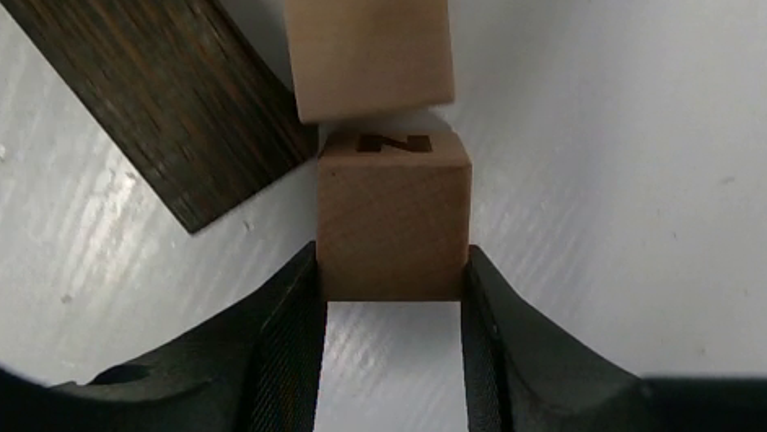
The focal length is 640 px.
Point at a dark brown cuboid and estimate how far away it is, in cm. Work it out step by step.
Pixel: (137, 46)
Opposite edges: (79, 99), (219, 4)
Span in the image = √((219 - 79)² + (99 - 4)²) = 169 px
True span ≈ 3.0 cm
Distance from the camera = focal length · true span / span in the image = 640 · 3.0 / 169 = 11.4 cm
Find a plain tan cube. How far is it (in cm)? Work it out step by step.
Pixel: (368, 30)
Opposite edges: (289, 41), (448, 17)
Span in the image = √((448 - 289)² + (41 - 17)²) = 161 px
True span ≈ 2.9 cm
Distance from the camera = focal length · true span / span in the image = 640 · 2.9 / 161 = 11.5 cm
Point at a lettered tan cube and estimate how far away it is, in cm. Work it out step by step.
Pixel: (393, 217)
Opposite edges: (318, 211), (469, 211)
Span in the image = 469 - 318 = 151 px
True span ≈ 3.0 cm
Distance from the camera = focal length · true span / span in the image = 640 · 3.0 / 151 = 12.7 cm
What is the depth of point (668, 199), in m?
0.17
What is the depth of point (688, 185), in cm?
16.6
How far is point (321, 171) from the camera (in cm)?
12.3
